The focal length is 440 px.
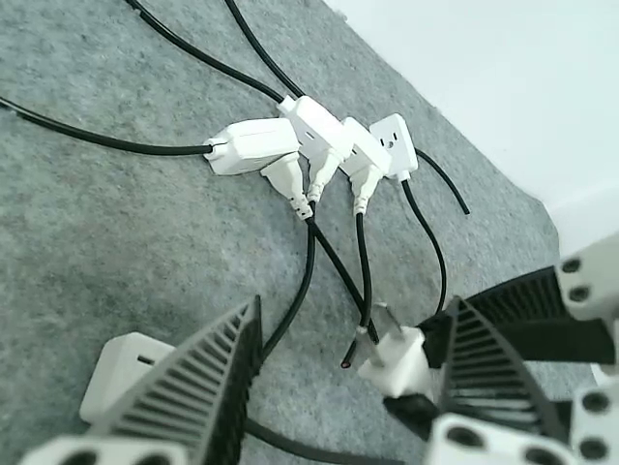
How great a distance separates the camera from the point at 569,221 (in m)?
0.694

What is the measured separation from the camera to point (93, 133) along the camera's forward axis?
0.196m

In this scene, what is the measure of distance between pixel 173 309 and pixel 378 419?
0.144 meters

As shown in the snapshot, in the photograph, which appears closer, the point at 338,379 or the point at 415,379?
the point at 415,379

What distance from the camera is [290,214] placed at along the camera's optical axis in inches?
10.72

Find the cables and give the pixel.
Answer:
(98,140)

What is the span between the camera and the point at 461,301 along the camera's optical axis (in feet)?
0.373

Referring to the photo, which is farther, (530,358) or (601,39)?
(601,39)

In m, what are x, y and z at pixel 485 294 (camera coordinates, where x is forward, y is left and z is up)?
(0.156, -0.063, -0.022)

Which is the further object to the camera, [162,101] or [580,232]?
[580,232]

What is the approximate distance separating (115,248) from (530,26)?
46.8 centimetres

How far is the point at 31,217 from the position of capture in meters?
0.164

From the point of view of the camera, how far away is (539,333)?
0.136 metres

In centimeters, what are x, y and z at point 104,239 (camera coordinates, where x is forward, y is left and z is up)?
(18.1, 8.4, -0.3)

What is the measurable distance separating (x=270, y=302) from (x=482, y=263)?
31.0 cm

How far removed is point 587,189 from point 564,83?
235 millimetres

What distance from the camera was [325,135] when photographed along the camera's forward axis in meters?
0.286

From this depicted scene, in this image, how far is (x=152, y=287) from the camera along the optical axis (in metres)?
0.189
